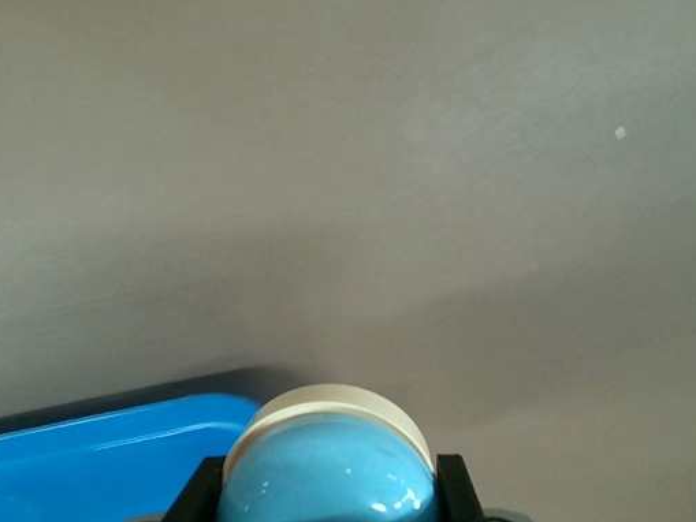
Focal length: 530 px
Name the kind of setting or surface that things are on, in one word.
Tabletop
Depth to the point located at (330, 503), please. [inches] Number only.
4.5
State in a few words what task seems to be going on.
Gripping a rounded light-blue object
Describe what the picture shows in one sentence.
A glossy light-blue rounded object with a cream rim sits between two black gripper fingers, next to a bright blue tray-like object on a plain greyish-beige surface.
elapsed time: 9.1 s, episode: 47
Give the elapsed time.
9.1 s
